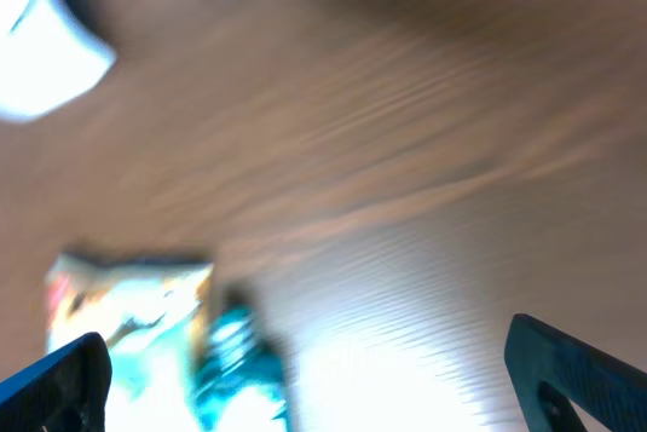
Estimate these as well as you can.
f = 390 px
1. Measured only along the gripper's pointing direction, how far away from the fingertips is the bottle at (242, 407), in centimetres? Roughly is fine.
13 centimetres.
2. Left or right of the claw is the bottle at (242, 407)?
Left.
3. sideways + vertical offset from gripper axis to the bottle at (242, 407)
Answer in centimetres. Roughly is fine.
Left 4 centimetres, down 18 centimetres.
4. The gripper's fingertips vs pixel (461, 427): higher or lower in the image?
Higher.
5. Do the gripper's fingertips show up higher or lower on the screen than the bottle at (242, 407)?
Higher.
